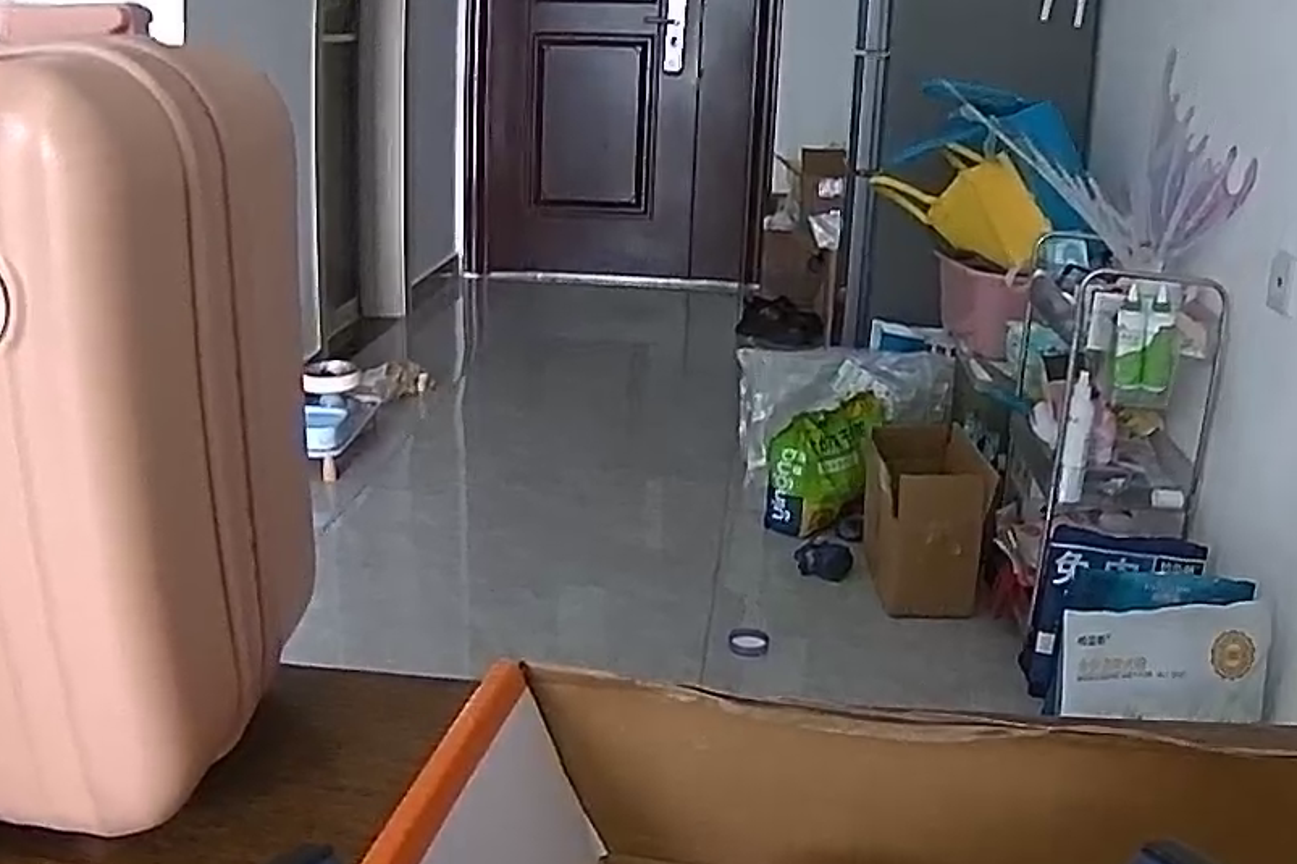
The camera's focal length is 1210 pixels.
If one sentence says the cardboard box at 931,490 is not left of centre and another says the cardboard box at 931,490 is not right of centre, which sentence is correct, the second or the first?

The first

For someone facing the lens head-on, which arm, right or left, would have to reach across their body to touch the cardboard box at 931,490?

Right

